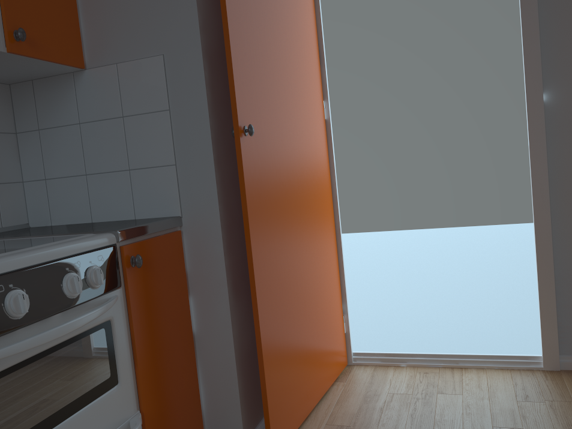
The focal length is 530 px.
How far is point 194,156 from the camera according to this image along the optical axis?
70.5 inches

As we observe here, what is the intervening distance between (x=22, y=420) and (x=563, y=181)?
217cm

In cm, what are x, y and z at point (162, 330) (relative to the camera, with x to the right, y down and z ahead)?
(-39, 37, 167)

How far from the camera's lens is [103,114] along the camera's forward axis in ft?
6.17

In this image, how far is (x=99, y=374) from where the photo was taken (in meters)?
1.38

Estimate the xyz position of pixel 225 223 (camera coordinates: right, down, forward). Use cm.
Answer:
(-21, 3, 182)

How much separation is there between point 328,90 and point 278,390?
1.39 metres

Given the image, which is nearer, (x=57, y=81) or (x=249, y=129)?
(x=249, y=129)

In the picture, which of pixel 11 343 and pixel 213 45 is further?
pixel 213 45

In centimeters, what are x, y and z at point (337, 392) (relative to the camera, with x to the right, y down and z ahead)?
(22, 78, 232)

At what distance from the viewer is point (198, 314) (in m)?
1.85

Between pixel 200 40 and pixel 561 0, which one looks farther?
pixel 561 0

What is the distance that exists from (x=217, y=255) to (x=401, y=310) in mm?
5962

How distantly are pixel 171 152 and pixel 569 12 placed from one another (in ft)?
5.65

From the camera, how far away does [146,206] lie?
6.12ft

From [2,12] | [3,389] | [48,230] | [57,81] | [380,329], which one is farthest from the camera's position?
[380,329]

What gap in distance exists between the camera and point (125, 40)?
182 cm

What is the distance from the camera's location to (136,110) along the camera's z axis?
1.83 metres

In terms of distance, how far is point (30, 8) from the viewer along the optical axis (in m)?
1.65

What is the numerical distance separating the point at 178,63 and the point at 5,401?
1143 millimetres

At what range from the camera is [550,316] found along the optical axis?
91.6 inches

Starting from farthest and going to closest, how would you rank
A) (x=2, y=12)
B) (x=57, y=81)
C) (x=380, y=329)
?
1. (x=380, y=329)
2. (x=57, y=81)
3. (x=2, y=12)

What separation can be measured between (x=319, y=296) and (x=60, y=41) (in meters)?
1.40
